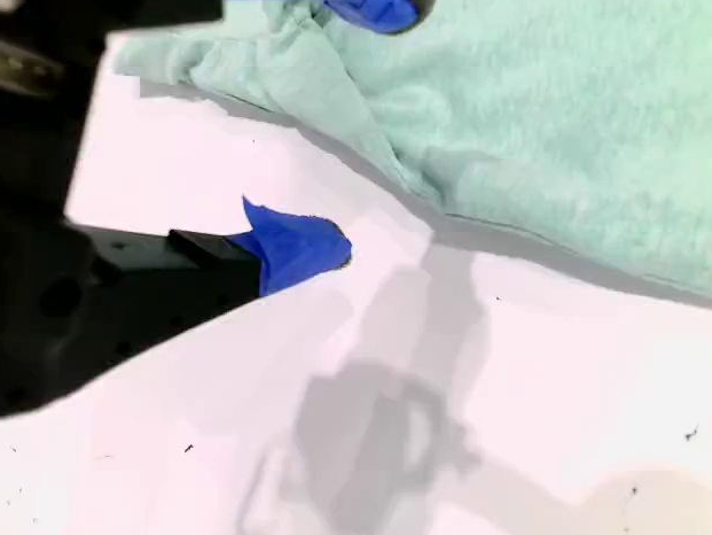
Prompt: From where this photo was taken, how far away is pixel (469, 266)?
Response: around 5.9in

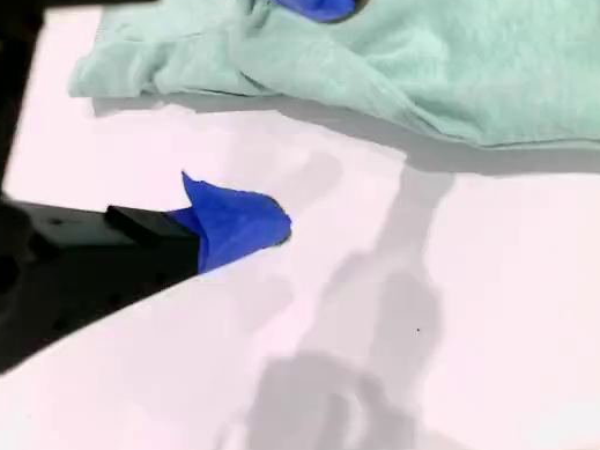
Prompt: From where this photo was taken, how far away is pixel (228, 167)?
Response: around 7.8in

